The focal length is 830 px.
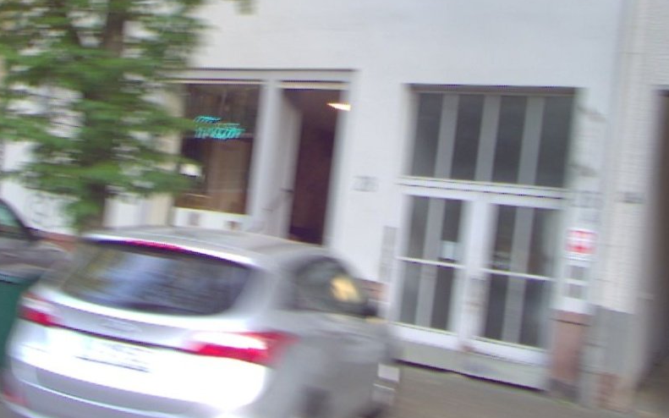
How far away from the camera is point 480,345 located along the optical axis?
34.3ft

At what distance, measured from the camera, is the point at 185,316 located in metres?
4.45

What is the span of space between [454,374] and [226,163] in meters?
6.99

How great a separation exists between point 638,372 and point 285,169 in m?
5.57

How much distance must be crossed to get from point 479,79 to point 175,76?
4938 millimetres

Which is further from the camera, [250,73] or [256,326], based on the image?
[250,73]

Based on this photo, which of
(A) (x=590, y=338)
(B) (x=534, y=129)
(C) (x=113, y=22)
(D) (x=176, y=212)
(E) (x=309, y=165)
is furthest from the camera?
(E) (x=309, y=165)

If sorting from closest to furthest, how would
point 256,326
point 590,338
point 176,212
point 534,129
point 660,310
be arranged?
point 256,326
point 590,338
point 534,129
point 176,212
point 660,310

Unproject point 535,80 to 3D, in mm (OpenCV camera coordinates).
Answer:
(2349, -1442, 10163)

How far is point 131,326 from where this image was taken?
14.3 feet

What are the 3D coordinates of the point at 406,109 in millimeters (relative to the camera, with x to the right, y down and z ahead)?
(920, -1242, 11071)

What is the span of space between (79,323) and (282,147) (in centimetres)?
779

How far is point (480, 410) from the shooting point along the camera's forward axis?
8490 millimetres

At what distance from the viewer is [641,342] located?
11.8 metres

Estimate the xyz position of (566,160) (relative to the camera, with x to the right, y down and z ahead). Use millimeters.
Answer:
(2704, -547, 10161)

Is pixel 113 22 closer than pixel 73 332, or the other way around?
pixel 73 332

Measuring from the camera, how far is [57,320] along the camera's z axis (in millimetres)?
4525

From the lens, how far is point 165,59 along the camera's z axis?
6.36 meters

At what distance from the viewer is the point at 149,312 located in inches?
175

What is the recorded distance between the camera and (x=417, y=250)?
40.1ft

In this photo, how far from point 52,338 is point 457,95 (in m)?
7.31

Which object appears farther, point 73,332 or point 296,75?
point 296,75

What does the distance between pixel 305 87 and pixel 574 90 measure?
353cm
